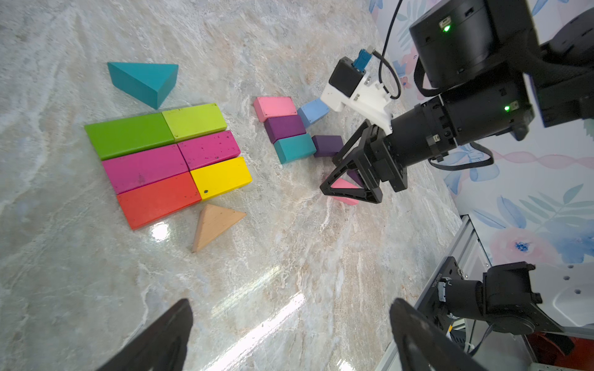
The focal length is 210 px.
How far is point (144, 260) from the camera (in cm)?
18.2
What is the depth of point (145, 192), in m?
0.183
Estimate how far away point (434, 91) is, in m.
0.212
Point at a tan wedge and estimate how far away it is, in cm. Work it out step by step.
Pixel: (214, 225)
Edge pixels: (202, 210), (220, 234)
Size in pixels = √((220 - 202)² + (234 - 210)²) = 30 px
True size ≈ 2.7 cm
Distance from the camera = focal length · true size / size in pixels = 210 · 2.7 / 30 = 18.9 cm
